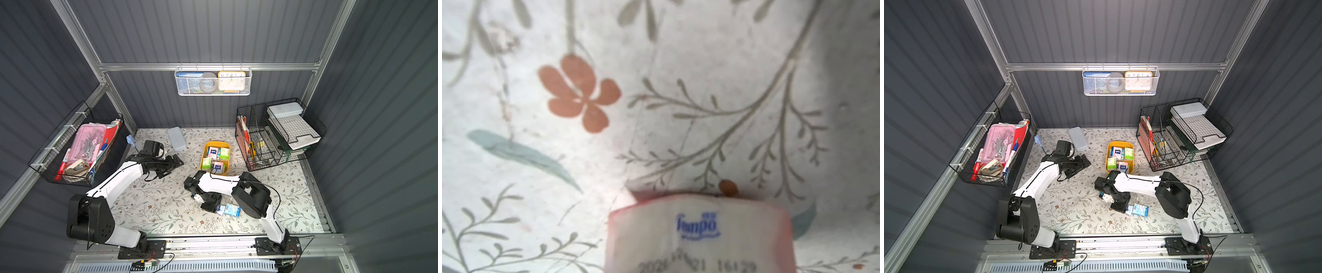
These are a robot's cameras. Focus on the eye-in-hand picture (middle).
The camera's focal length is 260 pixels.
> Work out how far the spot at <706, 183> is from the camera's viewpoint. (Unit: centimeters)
7.9 cm
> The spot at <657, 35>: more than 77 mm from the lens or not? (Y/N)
N
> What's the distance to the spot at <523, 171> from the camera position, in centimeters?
8.2 cm
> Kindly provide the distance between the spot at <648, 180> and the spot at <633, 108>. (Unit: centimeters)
2.5 cm
